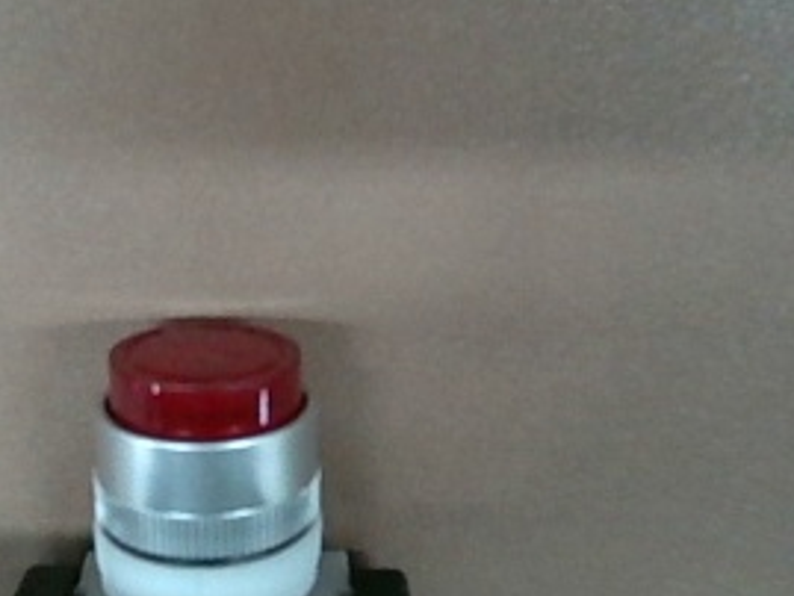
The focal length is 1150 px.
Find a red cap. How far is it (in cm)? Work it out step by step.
Location: (193, 379)
Edges: (110, 380), (299, 380)
Size in the image = 299 - 110 = 189 px
Actual size ~ 2.2 cm
Distance = focal length * actual size / size in the image = 1150 * 2.2 / 189 = 13.4 cm
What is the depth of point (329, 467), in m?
0.156
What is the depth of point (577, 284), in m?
0.151
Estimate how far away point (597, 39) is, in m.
0.143
